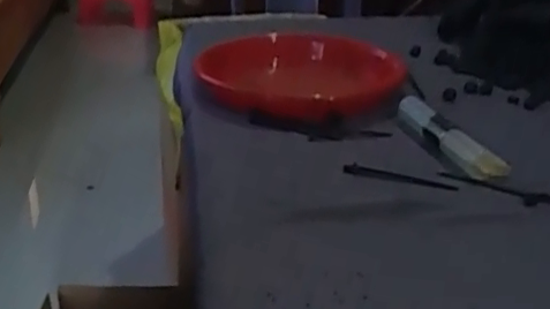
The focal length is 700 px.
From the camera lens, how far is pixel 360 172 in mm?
669

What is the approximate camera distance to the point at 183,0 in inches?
90.72

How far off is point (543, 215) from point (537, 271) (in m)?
0.08

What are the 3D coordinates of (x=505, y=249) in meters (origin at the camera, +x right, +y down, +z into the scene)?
(0.188, 0.078, 0.573)

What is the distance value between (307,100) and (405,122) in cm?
11.0

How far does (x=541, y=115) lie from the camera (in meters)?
0.84

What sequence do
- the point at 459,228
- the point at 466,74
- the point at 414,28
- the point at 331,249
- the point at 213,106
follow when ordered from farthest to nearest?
the point at 414,28
the point at 466,74
the point at 213,106
the point at 459,228
the point at 331,249

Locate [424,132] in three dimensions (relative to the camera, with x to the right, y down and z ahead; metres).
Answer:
(0.159, -0.024, 0.744)

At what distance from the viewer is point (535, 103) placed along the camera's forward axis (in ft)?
2.82

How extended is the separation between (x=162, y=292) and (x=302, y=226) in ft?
1.08

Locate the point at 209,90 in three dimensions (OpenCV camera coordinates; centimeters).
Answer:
(-7.6, -7.4, 80.7)

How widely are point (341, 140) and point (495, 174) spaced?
0.17m

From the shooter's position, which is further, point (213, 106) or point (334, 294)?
point (213, 106)

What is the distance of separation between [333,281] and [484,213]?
0.598ft

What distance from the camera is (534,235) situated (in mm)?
586

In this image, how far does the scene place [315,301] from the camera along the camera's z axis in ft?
1.58

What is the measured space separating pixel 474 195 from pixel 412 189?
5.5 centimetres

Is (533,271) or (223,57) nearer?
(533,271)

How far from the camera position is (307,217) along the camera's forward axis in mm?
587

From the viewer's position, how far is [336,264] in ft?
1.71

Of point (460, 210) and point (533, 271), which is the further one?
point (460, 210)

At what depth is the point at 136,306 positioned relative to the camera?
2.820 ft

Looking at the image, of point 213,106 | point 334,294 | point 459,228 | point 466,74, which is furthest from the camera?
point 466,74
